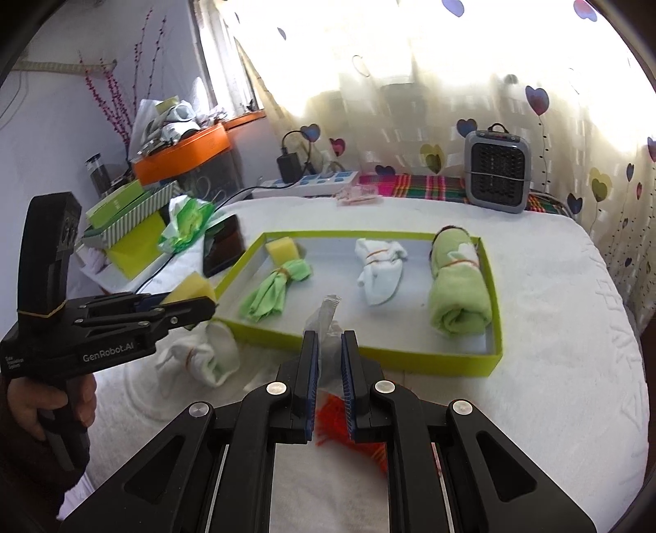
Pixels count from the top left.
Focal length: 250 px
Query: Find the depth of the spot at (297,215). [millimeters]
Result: It's roughly 436 mm from the lens.
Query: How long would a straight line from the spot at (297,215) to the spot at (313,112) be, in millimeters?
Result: Best guess: 261 mm.
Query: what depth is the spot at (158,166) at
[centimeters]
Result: Close to 49.3 cm.
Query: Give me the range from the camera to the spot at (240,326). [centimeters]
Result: It's 21.6 cm away.
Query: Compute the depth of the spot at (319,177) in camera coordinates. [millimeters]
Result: I'd say 548 mm.
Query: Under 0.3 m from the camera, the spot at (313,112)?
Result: No.
